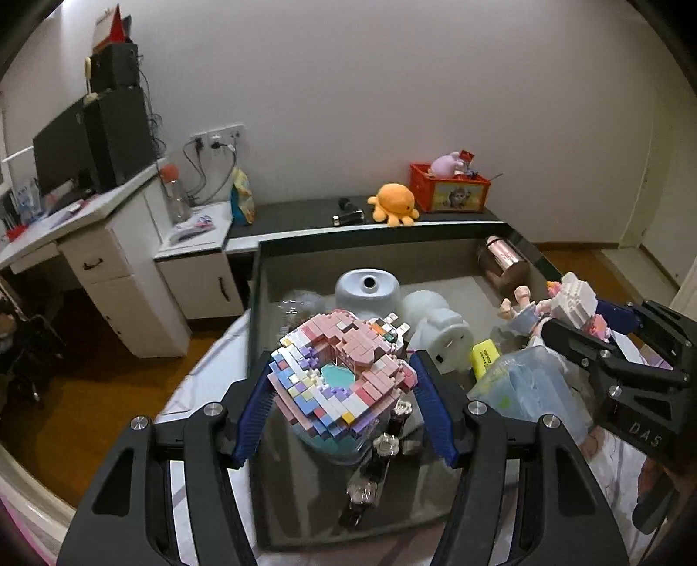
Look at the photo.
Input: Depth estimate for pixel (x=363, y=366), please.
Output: The camera is 9.7 centimeters from pixel (x=363, y=366).
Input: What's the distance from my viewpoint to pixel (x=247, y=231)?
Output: About 97.6 centimeters from the camera.
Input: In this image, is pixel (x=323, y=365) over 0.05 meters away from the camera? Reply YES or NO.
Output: YES
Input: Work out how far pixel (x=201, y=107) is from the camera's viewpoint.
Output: Around 81.4 centimeters.
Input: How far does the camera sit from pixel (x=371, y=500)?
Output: That's 10.4 centimeters.
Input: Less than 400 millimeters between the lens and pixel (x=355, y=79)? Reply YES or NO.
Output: NO
